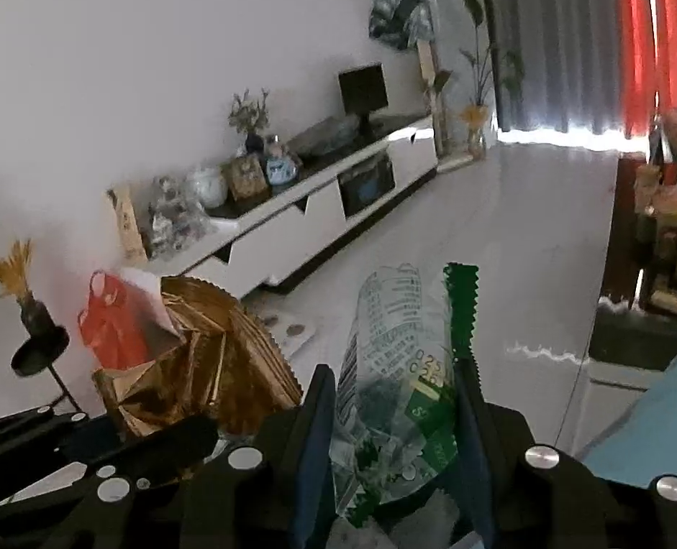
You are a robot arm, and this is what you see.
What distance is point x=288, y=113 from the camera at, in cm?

approximately 217.3 centimetres

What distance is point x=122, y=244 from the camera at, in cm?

approximately 150.0 centimetres

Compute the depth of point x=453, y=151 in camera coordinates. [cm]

approximately 307.0 centimetres

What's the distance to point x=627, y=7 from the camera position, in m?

approximately 2.289 metres

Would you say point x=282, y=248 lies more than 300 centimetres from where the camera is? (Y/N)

N

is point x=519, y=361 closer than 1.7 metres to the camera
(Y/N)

Y

